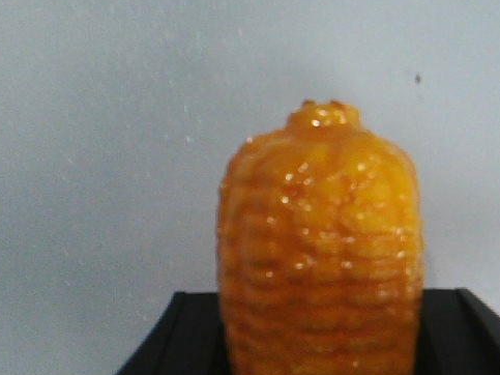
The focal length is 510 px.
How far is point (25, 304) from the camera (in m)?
0.148
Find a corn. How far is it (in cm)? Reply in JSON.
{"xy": [320, 229], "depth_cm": 8.7}
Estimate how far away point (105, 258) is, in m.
0.148
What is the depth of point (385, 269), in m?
0.091
